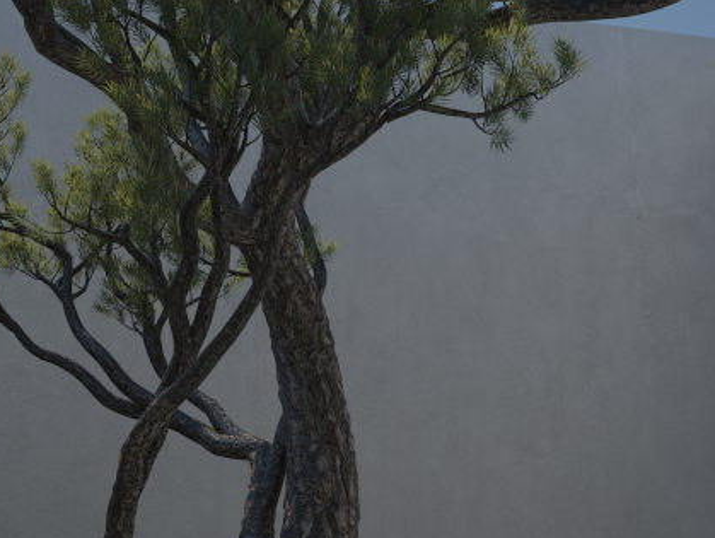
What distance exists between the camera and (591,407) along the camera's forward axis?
249 inches

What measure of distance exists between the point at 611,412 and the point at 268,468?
373cm

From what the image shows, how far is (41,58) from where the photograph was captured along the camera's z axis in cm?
565

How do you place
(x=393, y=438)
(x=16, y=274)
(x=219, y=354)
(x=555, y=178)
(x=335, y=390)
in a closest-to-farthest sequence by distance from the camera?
(x=219, y=354)
(x=335, y=390)
(x=16, y=274)
(x=393, y=438)
(x=555, y=178)

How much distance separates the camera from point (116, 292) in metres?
3.41

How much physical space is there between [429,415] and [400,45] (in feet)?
13.5

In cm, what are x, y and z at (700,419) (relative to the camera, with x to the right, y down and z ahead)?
(151, 66, 653)

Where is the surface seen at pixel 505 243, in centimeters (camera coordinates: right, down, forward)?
(62, -11, 627)

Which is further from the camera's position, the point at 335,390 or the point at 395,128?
the point at 395,128

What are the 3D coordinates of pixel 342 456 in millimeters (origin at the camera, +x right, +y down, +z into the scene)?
(-28, 346, 2775)

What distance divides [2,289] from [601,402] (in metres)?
2.51

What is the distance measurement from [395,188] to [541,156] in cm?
70

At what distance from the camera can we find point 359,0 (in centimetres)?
214

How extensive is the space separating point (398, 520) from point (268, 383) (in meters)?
0.76

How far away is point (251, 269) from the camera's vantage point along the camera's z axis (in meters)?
2.84

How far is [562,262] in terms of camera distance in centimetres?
636

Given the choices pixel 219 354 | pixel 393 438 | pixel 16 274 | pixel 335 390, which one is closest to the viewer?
pixel 219 354

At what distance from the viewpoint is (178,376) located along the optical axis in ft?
7.64

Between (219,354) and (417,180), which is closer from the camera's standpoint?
(219,354)

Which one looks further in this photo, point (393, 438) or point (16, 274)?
point (393, 438)

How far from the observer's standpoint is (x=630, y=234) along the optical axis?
6505 mm

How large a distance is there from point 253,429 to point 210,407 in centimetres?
268

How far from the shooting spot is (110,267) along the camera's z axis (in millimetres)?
3330
